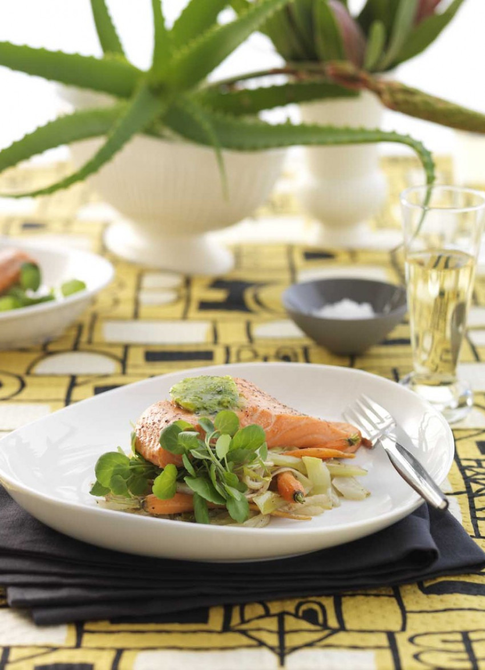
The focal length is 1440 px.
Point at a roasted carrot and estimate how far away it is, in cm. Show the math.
Pixel: (319, 453)
Opposite edges: (283, 452), (354, 454)
Apparent span = √((354 - 283)² + (454 - 452)²) = 71 px
True span ≈ 4.4 cm
Distance = focal length × true span / apparent span = 1440 × 4.4 / 71 = 89.2 cm
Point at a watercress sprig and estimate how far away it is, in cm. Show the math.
Pixel: (197, 467)
Opposite edges: (96, 479), (266, 455)
Apparent span = √((266 - 96)² + (479 - 455)²) = 172 px
True span ≈ 10.1 cm
Distance = focal length × true span / apparent span = 1440 × 10.1 / 172 = 84.6 cm
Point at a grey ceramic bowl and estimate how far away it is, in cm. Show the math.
Pixel: (345, 328)
Opposite edges: (286, 309), (404, 314)
Apparent span = √((404 - 286)² + (314 - 309)²) = 118 px
True span ≈ 9.8 cm
Distance = focal length × true span / apparent span = 1440 × 9.8 / 118 = 119.6 cm
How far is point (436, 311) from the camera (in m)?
1.052
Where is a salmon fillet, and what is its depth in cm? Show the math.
Pixel: (249, 413)
Opposite edges: (134, 427), (351, 426)
Apparent span = √((351 - 134)² + (427 - 426)²) = 217 px
True span ≈ 13.6 cm
Distance = focal length × true span / apparent span = 1440 × 13.6 / 217 = 90.2 cm
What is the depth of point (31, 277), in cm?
121.8
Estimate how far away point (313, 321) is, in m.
1.156
